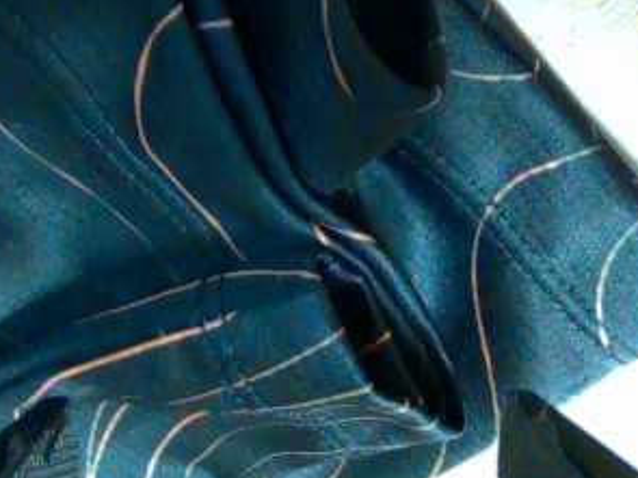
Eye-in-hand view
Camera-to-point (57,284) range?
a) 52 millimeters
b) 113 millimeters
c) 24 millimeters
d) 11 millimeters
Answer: b) 113 millimeters
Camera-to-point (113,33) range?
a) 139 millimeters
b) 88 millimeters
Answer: b) 88 millimeters
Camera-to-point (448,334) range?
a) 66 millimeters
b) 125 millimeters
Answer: b) 125 millimeters
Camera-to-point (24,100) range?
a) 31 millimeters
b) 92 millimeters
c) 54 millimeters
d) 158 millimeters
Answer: b) 92 millimeters
